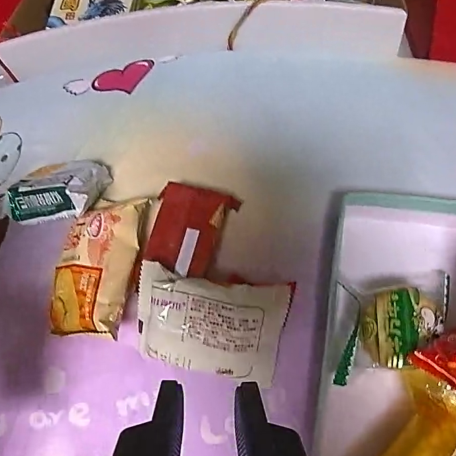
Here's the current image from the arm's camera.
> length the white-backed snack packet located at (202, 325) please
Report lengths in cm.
Roughly 8.1 centimeters at its longest.
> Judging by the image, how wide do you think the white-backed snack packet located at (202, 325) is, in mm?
Approximately 50 millimeters.
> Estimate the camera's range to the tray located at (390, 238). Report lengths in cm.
Close to 24.3 centimeters.
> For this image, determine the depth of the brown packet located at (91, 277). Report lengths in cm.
The camera is 24.1 centimeters from the brown packet located at (91, 277).
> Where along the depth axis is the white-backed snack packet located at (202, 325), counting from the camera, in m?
Around 0.227 meters.
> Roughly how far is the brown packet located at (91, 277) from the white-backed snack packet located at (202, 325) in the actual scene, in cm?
Roughly 7.4 centimeters in a straight line.
